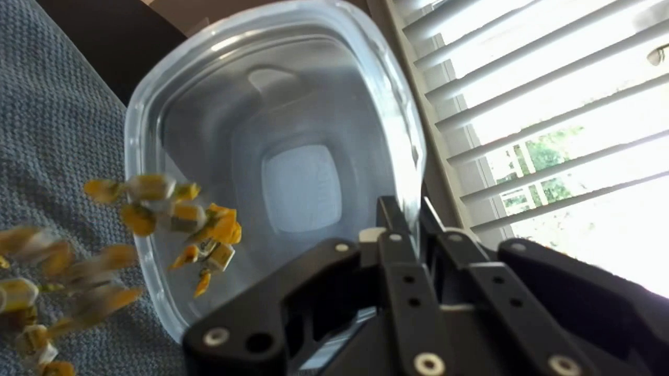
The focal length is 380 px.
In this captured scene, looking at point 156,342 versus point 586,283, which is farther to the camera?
point 156,342

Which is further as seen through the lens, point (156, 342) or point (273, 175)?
point (156, 342)

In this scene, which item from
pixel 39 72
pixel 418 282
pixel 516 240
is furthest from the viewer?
pixel 39 72

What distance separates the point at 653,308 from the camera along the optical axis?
94mm

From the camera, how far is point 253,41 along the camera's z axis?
0.654 ft

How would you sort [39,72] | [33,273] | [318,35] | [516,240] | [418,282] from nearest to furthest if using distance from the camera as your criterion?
[418,282] < [516,240] < [318,35] < [33,273] < [39,72]

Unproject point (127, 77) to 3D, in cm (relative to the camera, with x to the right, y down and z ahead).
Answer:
(-18.5, -9.9, 34.0)

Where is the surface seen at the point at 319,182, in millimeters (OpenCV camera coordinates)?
(-10, -4, 232)

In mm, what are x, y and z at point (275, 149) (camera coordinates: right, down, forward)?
(-37, -25, 234)

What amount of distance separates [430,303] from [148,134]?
192mm

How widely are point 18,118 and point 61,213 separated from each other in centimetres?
7.0

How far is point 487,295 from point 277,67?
162mm

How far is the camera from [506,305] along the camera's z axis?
8.9 centimetres

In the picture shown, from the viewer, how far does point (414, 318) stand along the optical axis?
8.3 cm

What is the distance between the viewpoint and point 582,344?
8.1 cm

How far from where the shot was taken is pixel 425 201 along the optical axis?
0.16 metres

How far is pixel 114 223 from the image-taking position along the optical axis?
0.918 feet

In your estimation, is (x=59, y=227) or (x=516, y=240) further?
(x=59, y=227)

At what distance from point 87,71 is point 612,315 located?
362 mm

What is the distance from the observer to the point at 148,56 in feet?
1.20

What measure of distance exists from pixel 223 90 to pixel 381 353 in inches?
7.05

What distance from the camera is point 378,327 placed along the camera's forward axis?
0.09 metres

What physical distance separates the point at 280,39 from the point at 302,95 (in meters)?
0.03
